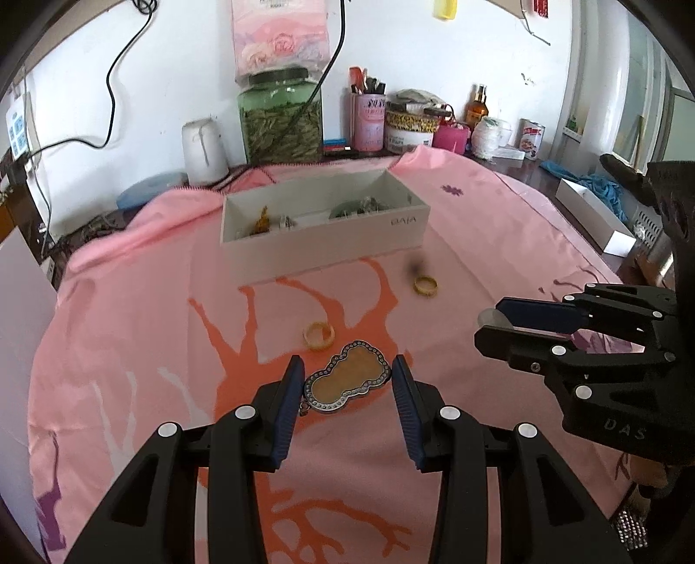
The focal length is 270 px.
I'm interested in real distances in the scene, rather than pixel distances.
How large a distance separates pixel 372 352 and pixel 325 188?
0.21m

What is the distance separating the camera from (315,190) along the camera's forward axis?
0.28 metres

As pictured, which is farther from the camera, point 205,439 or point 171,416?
point 171,416

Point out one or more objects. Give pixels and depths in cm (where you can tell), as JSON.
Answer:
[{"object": "gourd-shaped amber pendant", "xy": [348, 381], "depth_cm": 11.8}, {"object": "cream ring", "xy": [319, 335]}, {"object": "gold ring", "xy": [426, 285]}, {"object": "pink pen holder", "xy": [368, 122], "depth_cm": 40.6}, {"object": "white box", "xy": [326, 256], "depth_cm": 22.9}, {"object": "white cup", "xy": [204, 150], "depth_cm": 33.7}]

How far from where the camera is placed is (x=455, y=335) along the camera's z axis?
0.620 feet

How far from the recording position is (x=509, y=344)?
115 mm

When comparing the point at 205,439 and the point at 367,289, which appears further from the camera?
the point at 367,289

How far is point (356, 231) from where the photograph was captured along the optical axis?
0.724 ft

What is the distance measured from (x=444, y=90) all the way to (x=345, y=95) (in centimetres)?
23.4

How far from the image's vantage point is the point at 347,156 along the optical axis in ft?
1.46

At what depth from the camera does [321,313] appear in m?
0.20

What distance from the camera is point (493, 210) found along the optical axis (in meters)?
0.32

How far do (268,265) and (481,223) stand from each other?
0.835 ft

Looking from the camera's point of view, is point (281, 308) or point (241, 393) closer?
point (241, 393)

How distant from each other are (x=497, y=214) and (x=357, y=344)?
30.4 centimetres

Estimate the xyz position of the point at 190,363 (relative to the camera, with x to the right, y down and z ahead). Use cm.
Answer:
(-11.7, 5.1, 16.8)

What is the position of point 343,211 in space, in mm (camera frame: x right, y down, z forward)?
(-5, -93, 287)

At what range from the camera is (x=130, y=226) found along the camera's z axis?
25.5cm
